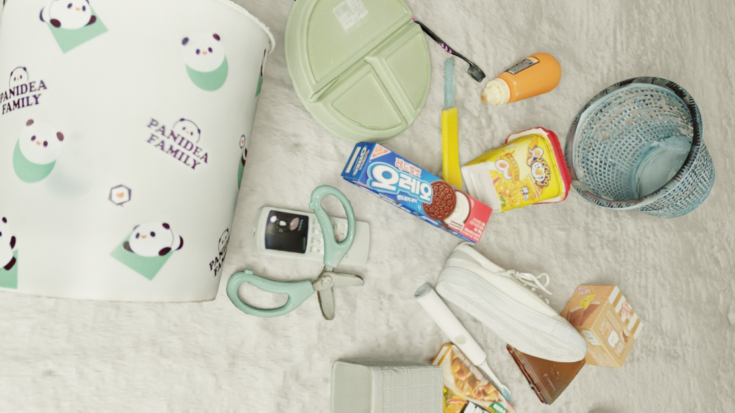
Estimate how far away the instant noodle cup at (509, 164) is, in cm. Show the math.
Edge pixels: (466, 187), (564, 159)
True size ≈ 15.1 cm
Apparent size = √((564 − 466)² + (187 − 159)²) = 102 px
Focal length ≈ 610 px
Distance from the camera = focal length × true size ÷ apparent size = 610 × 15.1 ÷ 102 = 90.3 cm
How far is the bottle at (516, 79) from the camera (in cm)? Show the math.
Edge pixels: (482, 101), (559, 63)
True size ≈ 13.5 cm
Apparent size = √((559 − 482)² + (101 − 63)²) = 86 px
Distance from the camera = focal length × true size ÷ apparent size = 610 × 13.5 ÷ 86 = 95.8 cm
